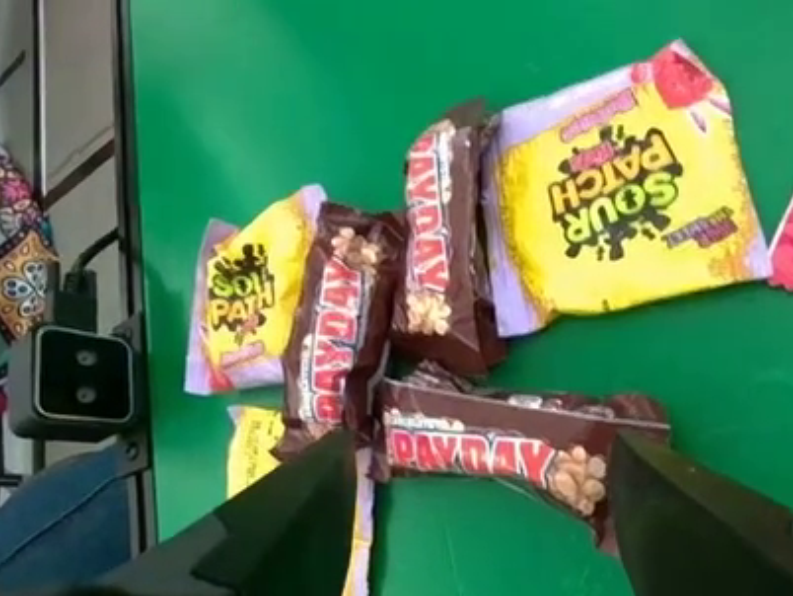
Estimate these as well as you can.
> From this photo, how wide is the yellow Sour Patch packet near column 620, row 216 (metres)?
0.078 m.
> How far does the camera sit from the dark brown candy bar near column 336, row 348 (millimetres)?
212 mm.
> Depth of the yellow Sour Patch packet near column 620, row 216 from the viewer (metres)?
0.190 m.
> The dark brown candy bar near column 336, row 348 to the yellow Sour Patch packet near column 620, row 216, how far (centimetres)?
9.8 cm.
